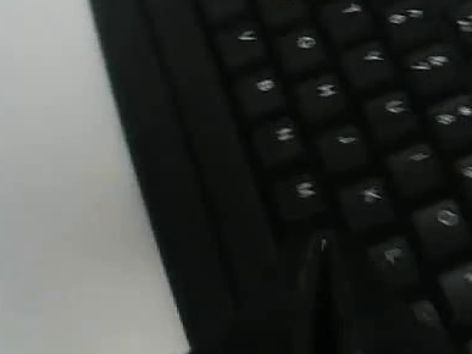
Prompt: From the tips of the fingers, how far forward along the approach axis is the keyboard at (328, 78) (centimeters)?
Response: 9.5 cm

